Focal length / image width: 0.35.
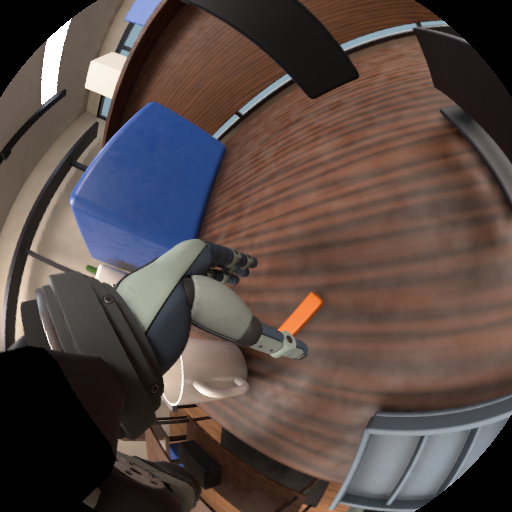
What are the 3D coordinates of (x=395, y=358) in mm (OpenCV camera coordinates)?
(124, 91, 109)

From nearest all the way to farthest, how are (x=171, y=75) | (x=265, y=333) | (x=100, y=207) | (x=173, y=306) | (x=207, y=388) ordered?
(x=173, y=306), (x=265, y=333), (x=207, y=388), (x=100, y=207), (x=171, y=75)

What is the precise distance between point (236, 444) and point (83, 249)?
9.094ft

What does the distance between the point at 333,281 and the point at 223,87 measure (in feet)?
3.83

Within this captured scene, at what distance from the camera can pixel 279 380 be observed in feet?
0.60

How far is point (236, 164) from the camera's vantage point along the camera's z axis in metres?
0.50

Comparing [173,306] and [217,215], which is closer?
[173,306]

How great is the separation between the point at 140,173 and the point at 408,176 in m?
0.54

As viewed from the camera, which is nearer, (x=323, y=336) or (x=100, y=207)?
(x=323, y=336)

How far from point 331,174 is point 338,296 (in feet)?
0.57

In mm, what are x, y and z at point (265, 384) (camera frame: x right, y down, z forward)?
(12, 166, 194)

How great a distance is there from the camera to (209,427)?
4.193ft

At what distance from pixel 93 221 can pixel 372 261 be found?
0.55 metres

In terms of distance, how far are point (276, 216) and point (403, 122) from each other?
26.9cm

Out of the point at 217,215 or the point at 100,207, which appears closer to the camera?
the point at 100,207

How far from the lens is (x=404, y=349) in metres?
0.11

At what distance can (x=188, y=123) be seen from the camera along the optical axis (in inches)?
19.53

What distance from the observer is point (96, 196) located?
11.12 inches

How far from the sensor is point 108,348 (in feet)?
0.10

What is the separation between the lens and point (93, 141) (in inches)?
67.11

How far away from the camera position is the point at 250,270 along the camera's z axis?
0.29 metres

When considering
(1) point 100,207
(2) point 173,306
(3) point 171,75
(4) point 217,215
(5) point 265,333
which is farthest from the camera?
(3) point 171,75

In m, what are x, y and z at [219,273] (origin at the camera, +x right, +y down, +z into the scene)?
(-0.036, 0.017, 0.174)
